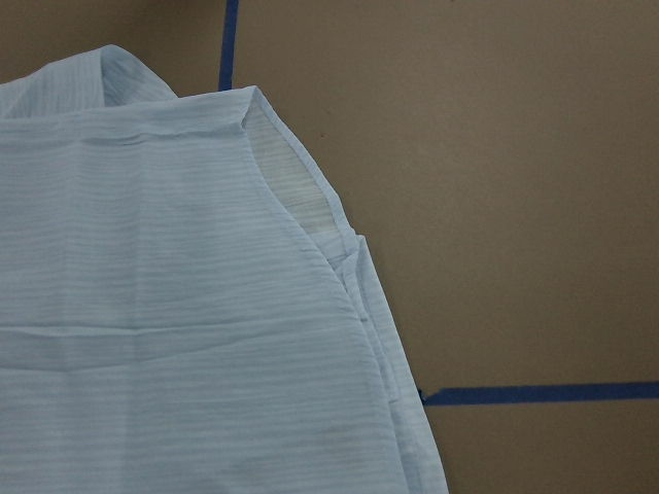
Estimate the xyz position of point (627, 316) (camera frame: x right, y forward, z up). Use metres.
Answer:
(0.187, 0.300, -0.045)

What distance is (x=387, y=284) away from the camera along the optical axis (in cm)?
30.7

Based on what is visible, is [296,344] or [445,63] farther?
[445,63]

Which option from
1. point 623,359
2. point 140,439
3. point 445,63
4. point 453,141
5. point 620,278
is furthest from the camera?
point 445,63

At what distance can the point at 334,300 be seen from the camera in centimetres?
29.8

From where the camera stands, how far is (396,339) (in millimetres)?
292

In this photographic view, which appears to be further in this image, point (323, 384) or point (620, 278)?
point (620, 278)

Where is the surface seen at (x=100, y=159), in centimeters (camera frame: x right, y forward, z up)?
(-16.4, 33.9, 6.2)

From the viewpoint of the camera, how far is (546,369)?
0.29 metres

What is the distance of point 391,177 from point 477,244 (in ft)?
0.25

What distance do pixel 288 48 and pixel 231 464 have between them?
0.998ft

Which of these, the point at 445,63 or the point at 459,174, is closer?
the point at 459,174

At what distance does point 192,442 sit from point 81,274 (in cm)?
12.9

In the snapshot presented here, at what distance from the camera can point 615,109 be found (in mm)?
363

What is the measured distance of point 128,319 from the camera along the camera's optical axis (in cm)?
29.1

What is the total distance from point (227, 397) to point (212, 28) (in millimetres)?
292

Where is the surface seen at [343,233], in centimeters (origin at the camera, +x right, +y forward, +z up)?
(0.8, 31.7, 0.8)

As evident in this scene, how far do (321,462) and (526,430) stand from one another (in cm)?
11.9

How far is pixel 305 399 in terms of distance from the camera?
27.4 centimetres

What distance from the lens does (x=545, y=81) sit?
37.2cm

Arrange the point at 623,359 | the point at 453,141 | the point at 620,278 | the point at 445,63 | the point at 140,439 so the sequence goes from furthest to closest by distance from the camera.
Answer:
1. the point at 445,63
2. the point at 453,141
3. the point at 620,278
4. the point at 623,359
5. the point at 140,439

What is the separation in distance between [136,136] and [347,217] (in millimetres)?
166

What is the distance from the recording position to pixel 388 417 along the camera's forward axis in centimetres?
27.1
